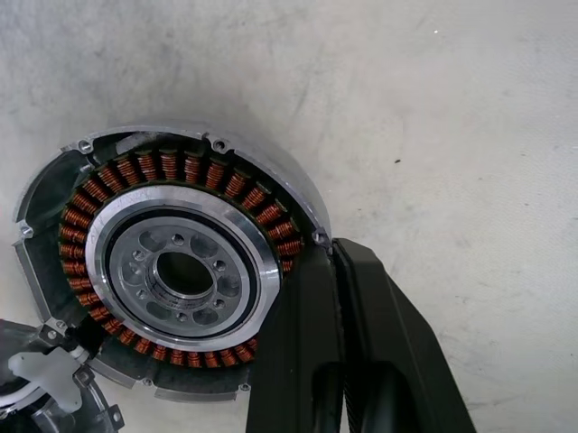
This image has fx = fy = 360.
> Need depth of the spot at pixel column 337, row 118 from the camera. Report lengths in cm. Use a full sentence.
The range from the camera to the spot at pixel column 337, row 118 is 10.6 centimetres.
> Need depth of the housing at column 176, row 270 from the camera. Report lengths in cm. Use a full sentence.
The range from the camera to the housing at column 176, row 270 is 11.1 centimetres.
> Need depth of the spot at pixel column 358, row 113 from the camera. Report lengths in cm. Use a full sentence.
The range from the camera to the spot at pixel column 358, row 113 is 10.5 centimetres.
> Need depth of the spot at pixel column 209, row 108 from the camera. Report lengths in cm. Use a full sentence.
The range from the camera to the spot at pixel column 209, row 108 is 10.9 centimetres.
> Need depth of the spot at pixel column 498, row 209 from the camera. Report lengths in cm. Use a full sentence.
The range from the camera to the spot at pixel column 498, row 209 is 11.2 centimetres.
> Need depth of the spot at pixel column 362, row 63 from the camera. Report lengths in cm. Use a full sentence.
The range from the camera to the spot at pixel column 362, row 63 is 10.0 centimetres.
